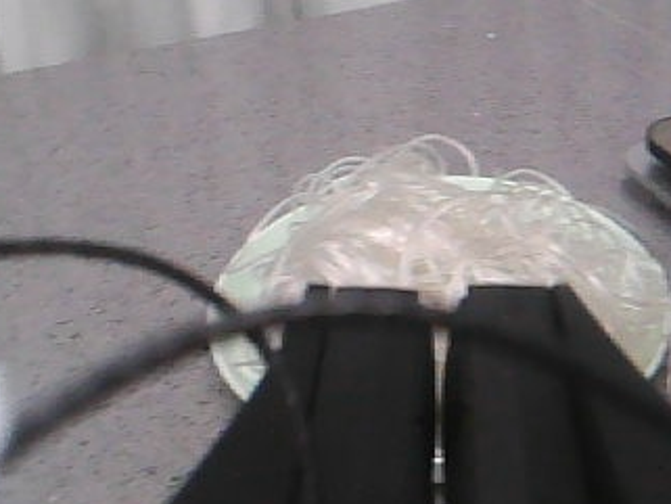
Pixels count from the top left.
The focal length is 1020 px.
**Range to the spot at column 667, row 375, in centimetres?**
around 39.1 cm

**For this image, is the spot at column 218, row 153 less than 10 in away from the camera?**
nope

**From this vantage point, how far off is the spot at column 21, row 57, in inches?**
around 27.8 in

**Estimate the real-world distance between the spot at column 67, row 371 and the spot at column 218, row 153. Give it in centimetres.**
around 18.3 cm

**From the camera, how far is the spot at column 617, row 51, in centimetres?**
around 65.6 cm

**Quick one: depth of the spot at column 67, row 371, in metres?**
around 0.437 m

